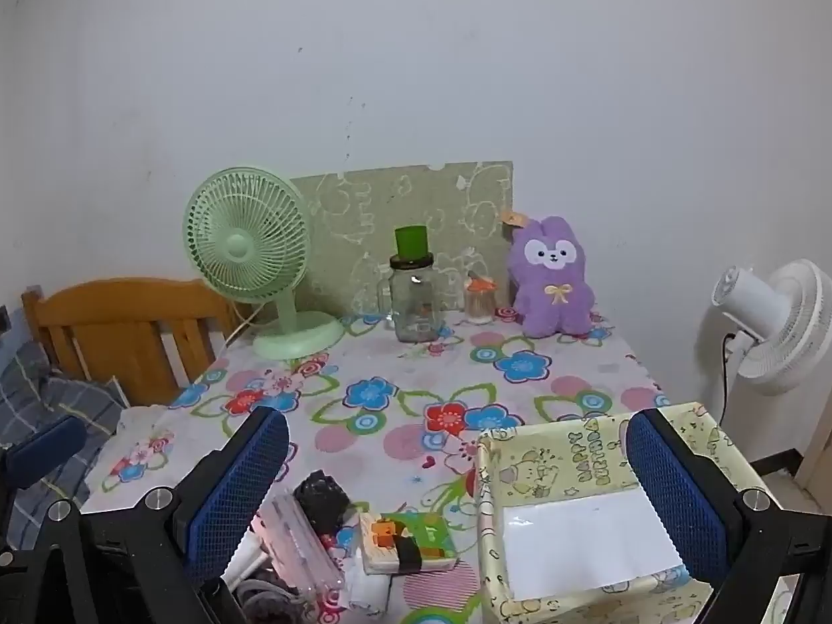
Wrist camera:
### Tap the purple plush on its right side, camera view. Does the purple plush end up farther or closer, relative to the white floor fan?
Farther.

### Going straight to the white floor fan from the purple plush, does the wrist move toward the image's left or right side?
Right.

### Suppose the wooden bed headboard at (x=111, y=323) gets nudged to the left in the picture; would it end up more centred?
No.

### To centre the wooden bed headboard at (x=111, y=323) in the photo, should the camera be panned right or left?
Left.

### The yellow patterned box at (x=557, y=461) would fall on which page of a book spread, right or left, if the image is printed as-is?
Right.

